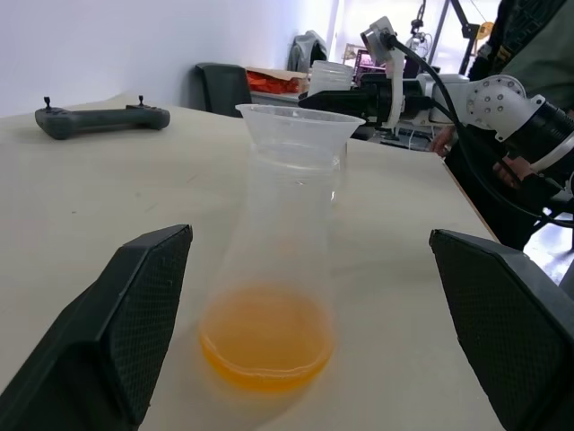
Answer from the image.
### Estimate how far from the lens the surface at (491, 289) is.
The surface at (491, 289) appears at a camera distance of 0.073 m.

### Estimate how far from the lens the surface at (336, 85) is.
The surface at (336, 85) appears at a camera distance of 0.383 m.

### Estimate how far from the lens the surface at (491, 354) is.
The surface at (491, 354) appears at a camera distance of 0.073 m.

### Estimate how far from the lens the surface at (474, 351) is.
The surface at (474, 351) appears at a camera distance of 0.079 m.

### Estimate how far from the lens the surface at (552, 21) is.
The surface at (552, 21) appears at a camera distance of 0.818 m.

